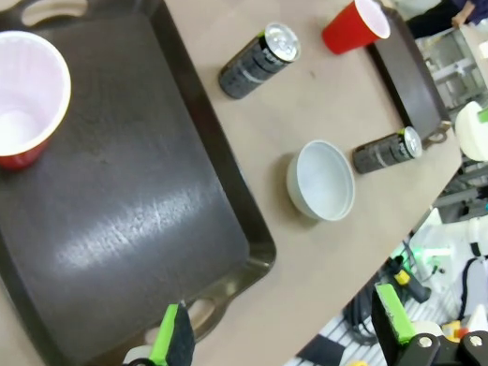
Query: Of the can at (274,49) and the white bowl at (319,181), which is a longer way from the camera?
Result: The white bowl.
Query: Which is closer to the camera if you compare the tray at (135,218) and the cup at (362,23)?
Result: The tray.
